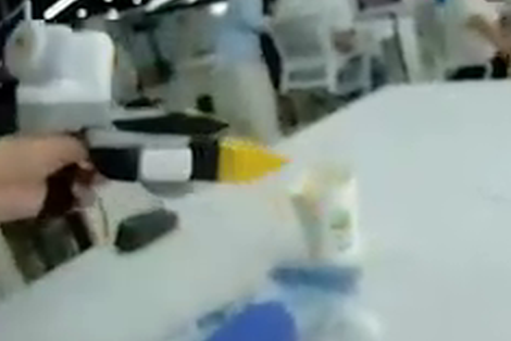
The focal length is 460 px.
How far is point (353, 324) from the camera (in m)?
0.308
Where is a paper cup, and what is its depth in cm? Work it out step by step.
Position in the image: (329, 194)
Edge pixels: (299, 217), (358, 214)
Size in the image = √((358 - 299)² + (217 - 214)²) = 59 px
Physical size ≈ 5.6 cm
Depth = focal length × physical size / size in the image = 460 × 5.6 / 59 = 43.7 cm
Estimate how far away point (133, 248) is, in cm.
59.0
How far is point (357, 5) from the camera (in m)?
3.391
